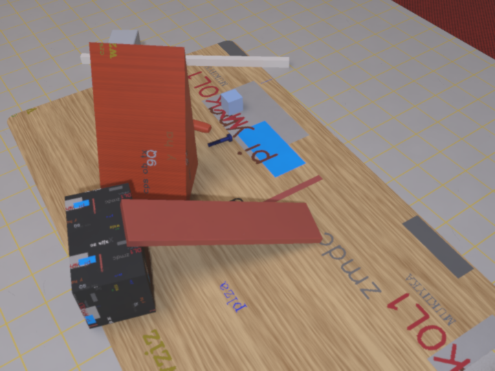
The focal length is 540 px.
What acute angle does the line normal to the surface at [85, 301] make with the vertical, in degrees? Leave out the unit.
90
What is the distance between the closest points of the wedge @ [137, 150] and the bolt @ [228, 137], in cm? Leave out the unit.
2.4
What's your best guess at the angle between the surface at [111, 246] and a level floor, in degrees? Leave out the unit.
0
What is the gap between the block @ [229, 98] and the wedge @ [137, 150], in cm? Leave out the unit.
8.5
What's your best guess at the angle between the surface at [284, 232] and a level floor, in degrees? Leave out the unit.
20
